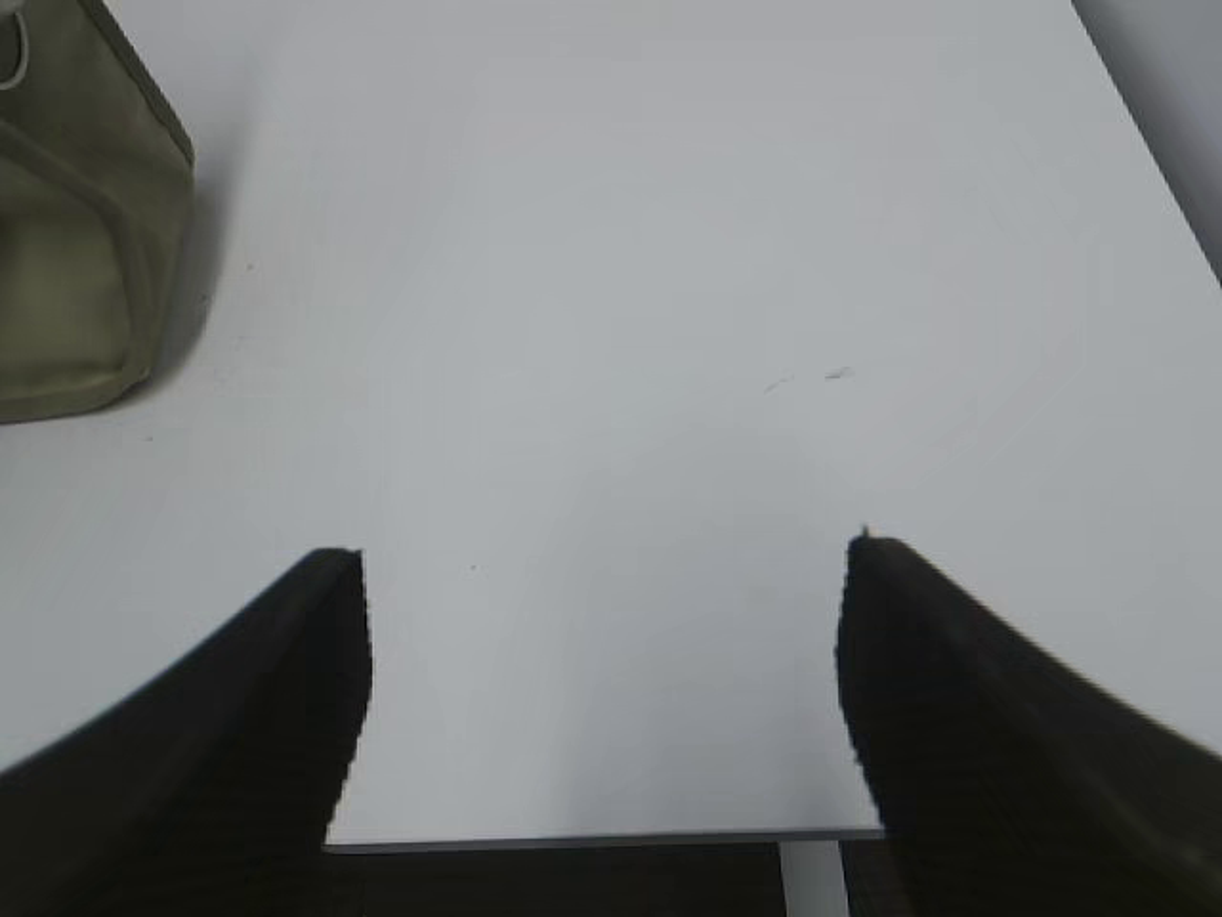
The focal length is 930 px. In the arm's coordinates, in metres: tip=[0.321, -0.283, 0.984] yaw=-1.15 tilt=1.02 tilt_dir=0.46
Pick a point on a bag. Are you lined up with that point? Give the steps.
Bag: pixel (96, 148)
Going straight down, the gripper lands at: (642, 885)
Offset right in the picture ≈ -0.214 m
Offset up in the picture ≈ 0.270 m
Picture right, in the arm's axes = (cos(yaw), sin(yaw)) = (cos(-1.15), sin(-1.15)) = (0.408, -0.913)
Picture up, in the arm's axes = (-sin(yaw), cos(yaw)) = (0.913, 0.408)
Move = offset right * picture right + offset up * picture up = -0.214 * (0.408, -0.913) + 0.270 * (0.913, 0.408) = (0.159, 0.306) m
Goal = tip + move = (0.321, -0.283) + (0.159, 0.306) = (0.480, 0.023) m
Distance to move = sqrt(0.159^2 + 0.306^2) = 0.345 m
Lined up (within 0.02 m)? 0.345 >= 0.02, so no
